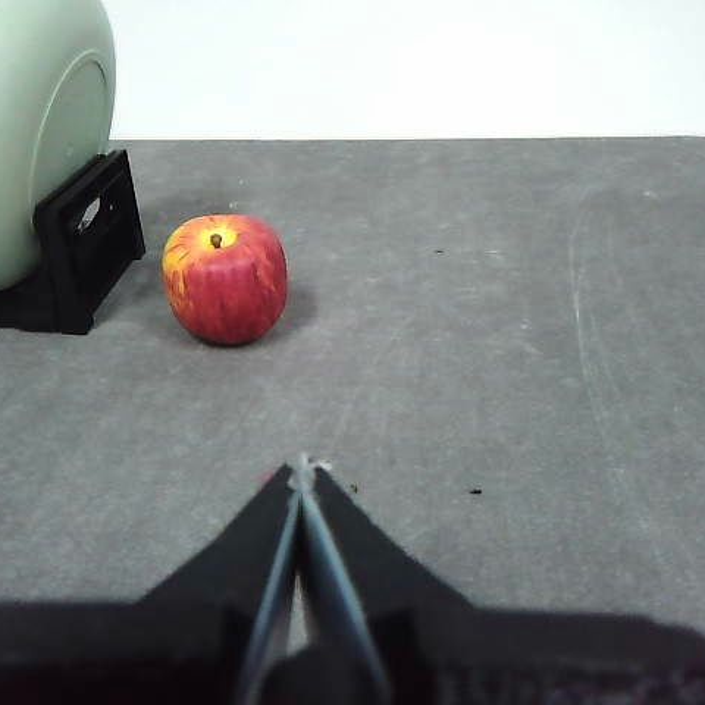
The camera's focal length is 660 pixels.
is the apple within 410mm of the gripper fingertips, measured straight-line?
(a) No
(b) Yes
(b) Yes
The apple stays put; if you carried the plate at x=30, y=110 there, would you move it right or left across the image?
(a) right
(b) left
(a) right
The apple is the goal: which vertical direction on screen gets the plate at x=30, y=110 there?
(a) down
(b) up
(a) down
